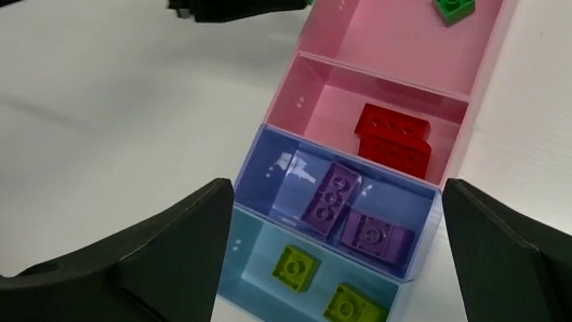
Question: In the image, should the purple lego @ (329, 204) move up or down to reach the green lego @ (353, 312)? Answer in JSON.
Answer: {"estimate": "down"}

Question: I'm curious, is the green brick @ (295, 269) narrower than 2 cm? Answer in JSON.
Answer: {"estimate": false}

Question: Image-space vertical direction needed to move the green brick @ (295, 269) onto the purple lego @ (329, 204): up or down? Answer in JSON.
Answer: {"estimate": "up"}

